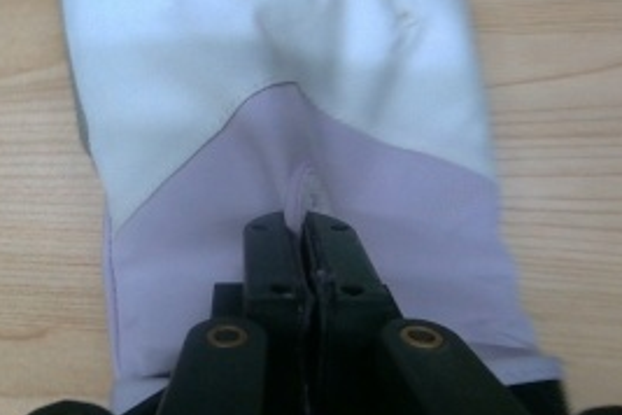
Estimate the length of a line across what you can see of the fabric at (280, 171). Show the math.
True size ≈ 10.2 cm
Edge pixels: (108, 194), (487, 144)
Size in the image = √((487 − 108)² + (194 − 144)²) = 382 px
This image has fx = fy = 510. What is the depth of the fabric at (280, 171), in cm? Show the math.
Distance = focal length × true size ÷ size in the image = 510 × 10.2 ÷ 382 = 13.6 cm
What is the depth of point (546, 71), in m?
0.15
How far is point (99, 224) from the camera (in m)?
0.15
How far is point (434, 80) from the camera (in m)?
0.14
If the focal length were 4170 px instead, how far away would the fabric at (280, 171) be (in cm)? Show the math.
Distance = focal length × true size ÷ size in the image = 4170 × 10.2 ÷ 382 = 111.3 cm
